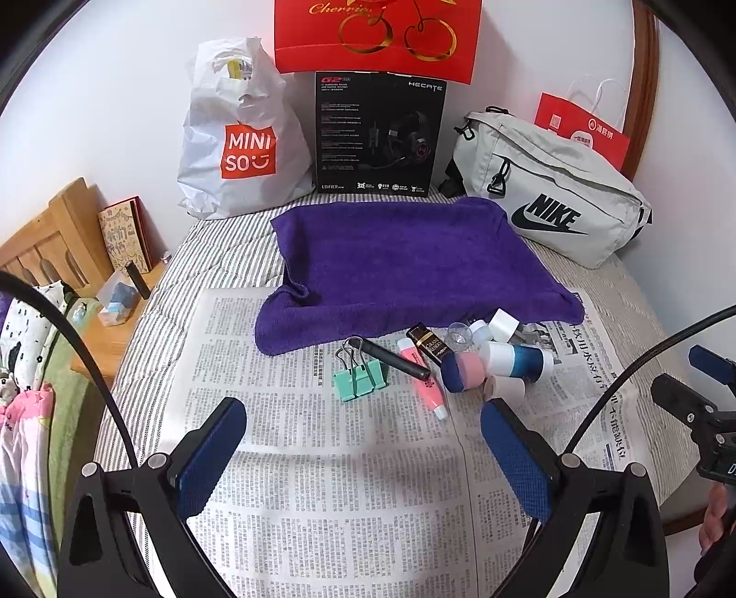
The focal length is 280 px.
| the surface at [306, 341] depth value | 27 cm |
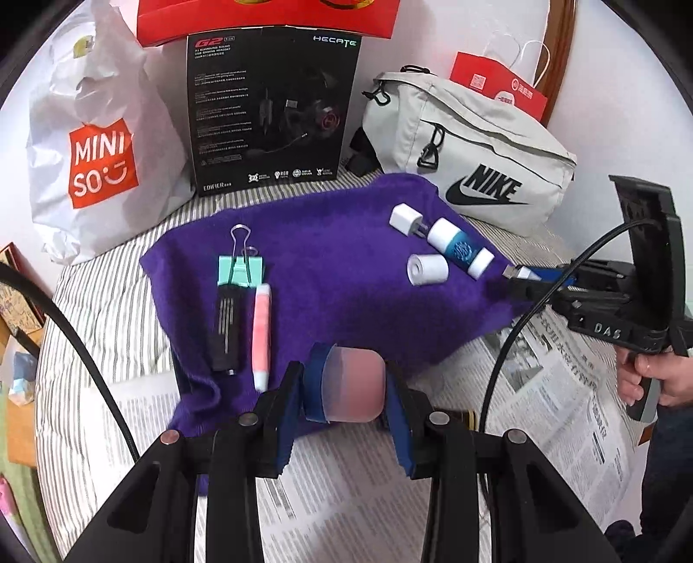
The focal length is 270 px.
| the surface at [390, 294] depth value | 25 cm |
